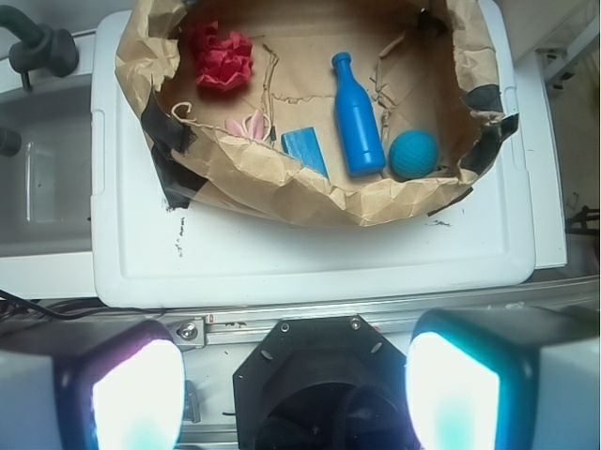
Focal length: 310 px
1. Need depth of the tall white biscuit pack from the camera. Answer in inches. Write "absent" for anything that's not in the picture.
absent
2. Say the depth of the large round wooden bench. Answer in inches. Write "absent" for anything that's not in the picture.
absent
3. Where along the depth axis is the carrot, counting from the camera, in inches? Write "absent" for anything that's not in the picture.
absent
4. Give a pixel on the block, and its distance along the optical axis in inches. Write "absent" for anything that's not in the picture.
column 304, row 150, 10.5 inches
